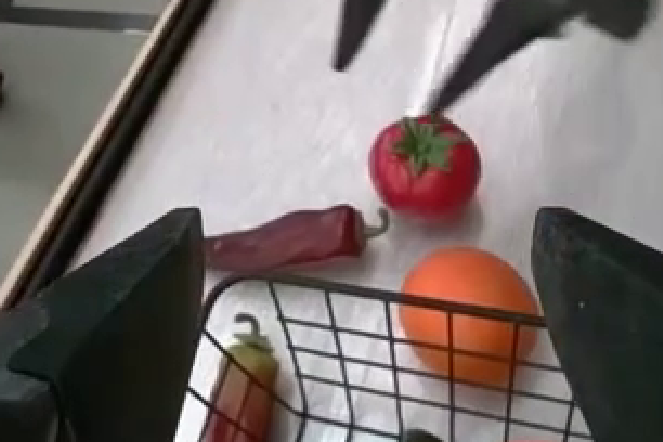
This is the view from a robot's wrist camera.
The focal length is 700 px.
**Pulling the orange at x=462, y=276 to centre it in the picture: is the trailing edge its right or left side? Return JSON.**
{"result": "right"}

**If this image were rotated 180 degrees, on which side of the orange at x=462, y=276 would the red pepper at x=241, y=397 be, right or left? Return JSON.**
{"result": "right"}

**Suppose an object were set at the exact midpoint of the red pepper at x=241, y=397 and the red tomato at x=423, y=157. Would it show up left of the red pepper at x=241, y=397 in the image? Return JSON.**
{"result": "no"}

